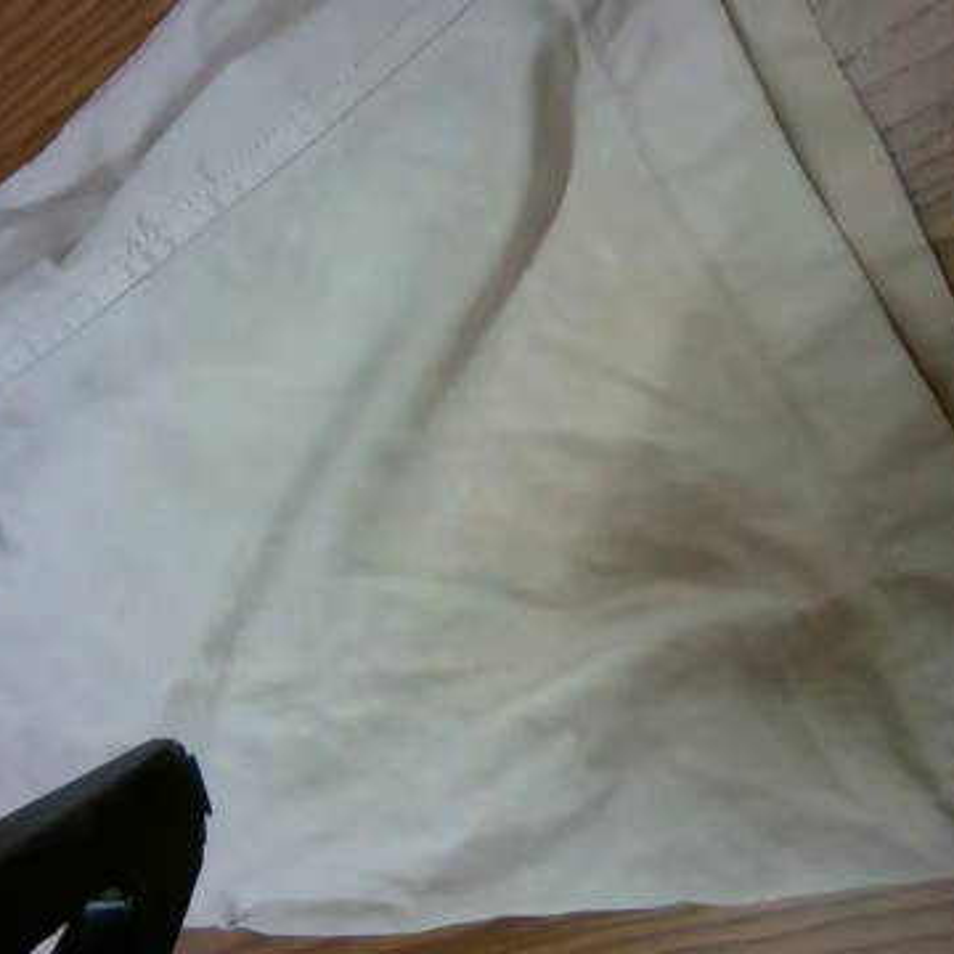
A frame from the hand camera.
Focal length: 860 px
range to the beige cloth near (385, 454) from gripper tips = 16.9 cm
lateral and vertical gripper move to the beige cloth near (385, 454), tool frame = left: 6.4 cm, down: 2.6 cm
